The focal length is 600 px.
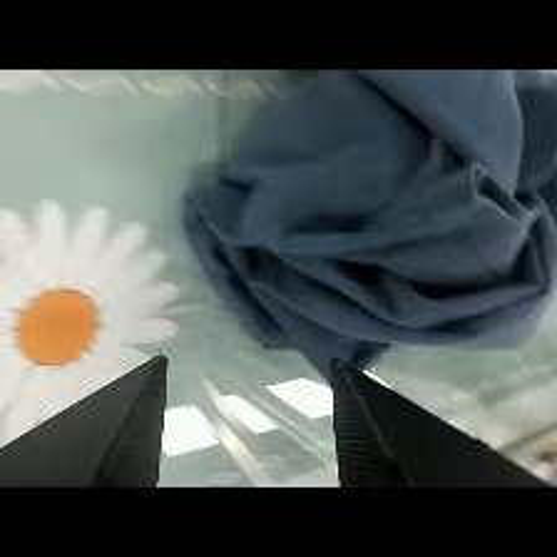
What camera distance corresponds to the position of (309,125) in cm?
31.2

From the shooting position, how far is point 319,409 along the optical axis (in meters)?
0.378

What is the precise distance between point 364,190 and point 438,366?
0.179 metres

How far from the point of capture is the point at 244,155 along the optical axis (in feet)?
1.013

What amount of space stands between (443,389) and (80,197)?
0.988ft

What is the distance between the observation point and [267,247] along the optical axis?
0.311 metres

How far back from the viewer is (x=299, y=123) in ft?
1.021

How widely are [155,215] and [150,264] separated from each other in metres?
0.025

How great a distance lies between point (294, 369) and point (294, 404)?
0.023 meters

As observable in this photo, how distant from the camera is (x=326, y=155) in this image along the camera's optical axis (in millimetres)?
313

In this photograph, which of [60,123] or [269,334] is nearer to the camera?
[60,123]

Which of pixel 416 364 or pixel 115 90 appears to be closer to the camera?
pixel 115 90

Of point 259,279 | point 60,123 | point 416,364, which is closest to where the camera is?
point 60,123

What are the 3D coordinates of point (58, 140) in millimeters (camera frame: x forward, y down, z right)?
(261, -65, -88)

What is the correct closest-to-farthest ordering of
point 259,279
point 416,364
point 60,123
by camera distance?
point 60,123
point 259,279
point 416,364

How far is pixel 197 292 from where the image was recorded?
0.313 metres

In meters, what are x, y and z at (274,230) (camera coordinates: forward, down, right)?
(0.311, -0.030, 0.008)

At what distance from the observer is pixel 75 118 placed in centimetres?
26.4

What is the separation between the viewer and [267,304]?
327mm

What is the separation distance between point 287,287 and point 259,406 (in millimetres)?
78

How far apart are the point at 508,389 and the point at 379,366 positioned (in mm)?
157

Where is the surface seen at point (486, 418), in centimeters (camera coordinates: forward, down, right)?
(47.9, 10.5, 18.2)
